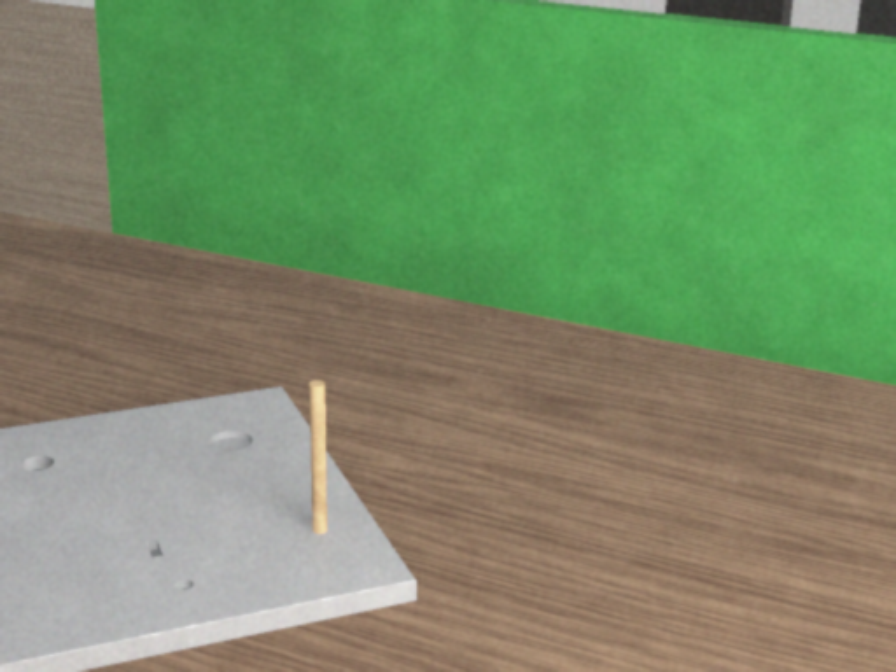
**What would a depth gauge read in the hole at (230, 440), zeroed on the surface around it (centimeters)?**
0.4 centimetres.

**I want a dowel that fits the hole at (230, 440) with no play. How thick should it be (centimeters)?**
2.0 centimetres.

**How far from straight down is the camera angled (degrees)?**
67 deg.

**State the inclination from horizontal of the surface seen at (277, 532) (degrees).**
0 deg.

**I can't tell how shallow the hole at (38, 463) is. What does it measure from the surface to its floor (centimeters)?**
0.7 centimetres.

